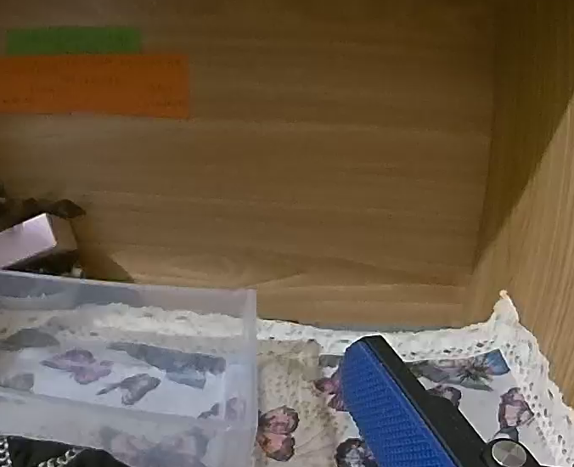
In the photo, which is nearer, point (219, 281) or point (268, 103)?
point (268, 103)

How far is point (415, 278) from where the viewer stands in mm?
559

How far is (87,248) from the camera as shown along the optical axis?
0.526 metres

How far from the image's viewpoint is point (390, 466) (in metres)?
0.095

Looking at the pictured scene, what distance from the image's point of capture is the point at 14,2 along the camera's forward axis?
441 millimetres

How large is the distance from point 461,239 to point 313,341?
200 mm

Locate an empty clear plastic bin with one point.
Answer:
[101, 364]

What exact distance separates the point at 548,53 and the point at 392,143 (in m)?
0.184

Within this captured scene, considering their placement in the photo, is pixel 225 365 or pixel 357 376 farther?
pixel 225 365

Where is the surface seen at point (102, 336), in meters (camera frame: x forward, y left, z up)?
(0.444, 0.161, -0.095)

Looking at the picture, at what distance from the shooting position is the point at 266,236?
53.6 cm

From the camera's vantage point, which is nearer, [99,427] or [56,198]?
[99,427]

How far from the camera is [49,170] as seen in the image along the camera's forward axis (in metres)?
0.498

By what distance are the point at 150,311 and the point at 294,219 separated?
0.183 metres

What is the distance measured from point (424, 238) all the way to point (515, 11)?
24.6cm

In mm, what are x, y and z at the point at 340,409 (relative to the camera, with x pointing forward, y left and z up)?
(382, -46, -131)

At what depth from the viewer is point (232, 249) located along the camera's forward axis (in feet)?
1.762

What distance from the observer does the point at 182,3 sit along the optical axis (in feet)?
1.507
